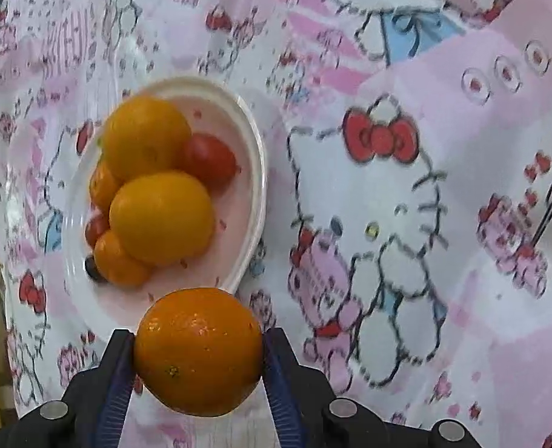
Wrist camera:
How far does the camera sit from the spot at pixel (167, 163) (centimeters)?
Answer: I'd estimate 23.7 cm.
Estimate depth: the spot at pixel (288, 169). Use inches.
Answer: I'd estimate 8.2 in.
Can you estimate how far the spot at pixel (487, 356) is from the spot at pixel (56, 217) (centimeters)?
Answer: About 34.8 cm apart.
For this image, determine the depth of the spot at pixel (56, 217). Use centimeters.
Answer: It's about 30.5 cm away.
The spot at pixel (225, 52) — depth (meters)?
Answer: 0.258 m, roughly.
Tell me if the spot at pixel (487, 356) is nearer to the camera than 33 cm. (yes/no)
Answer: Yes
